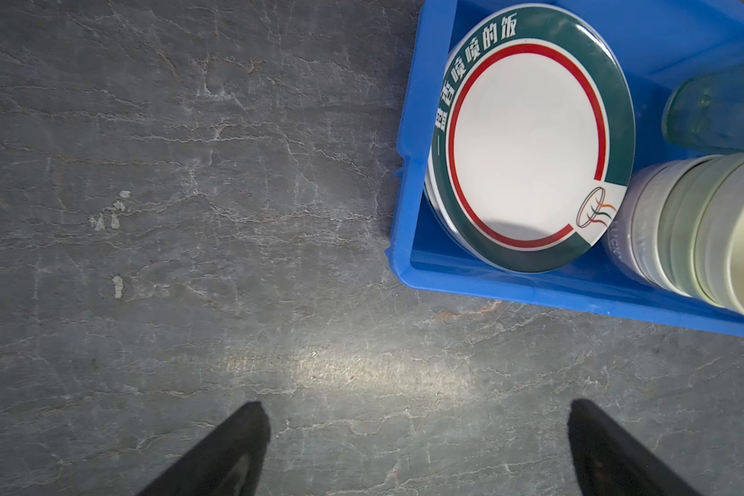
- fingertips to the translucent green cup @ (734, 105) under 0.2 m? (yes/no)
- No
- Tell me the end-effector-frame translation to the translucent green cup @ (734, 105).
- Right by 0.277 m, up by 0.071 m and forward by 0.217 m
